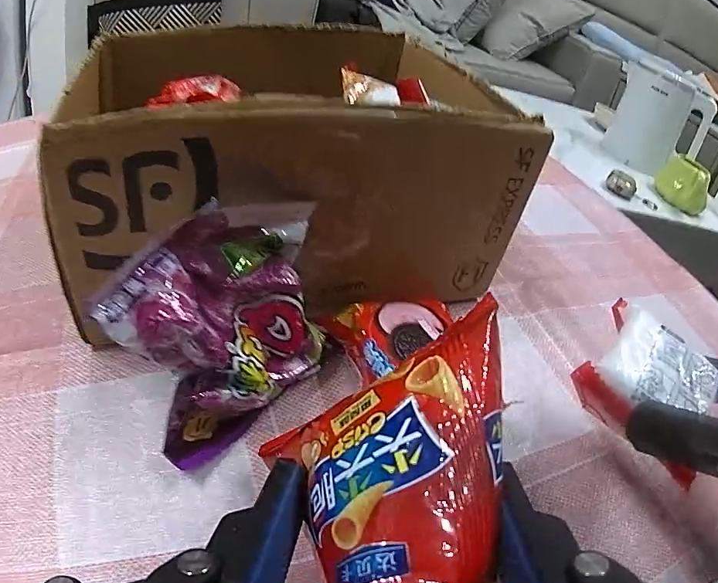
How far from the camera would you say the shiny purple bag at (222,321) is? Roughly is fine. Answer: The shiny purple bag at (222,321) is at a depth of 6 inches.
Depth-wise, which is further back, point (567,317) or point (515,177)? Answer: Out of point (567,317) and point (515,177), the one further from the camera is point (567,317).
Between point (130,575) and point (294,272), what's closest to the camera? Answer: Point (130,575) and point (294,272) differ in depth, and the closer of them is point (130,575).
distance camera point (490,11)
Roughly is fine. Answer: In camera coordinates, point (490,11) has a depth of 75 inches.
At what distance from the camera does point (49,468) appear? Roughly is fine. Answer: Point (49,468) has a depth from the camera of 6 inches.
Find the distance between point (196,210) and the camera. Roughly is fine. Answer: From where the picture was taken, point (196,210) is about 7 inches away.
Measure point (567,317) to the shiny purple bag at (222,321), straight line. Roughly is fine. Answer: Measured in 3D, the distance from point (567,317) to the shiny purple bag at (222,321) is 9 inches.
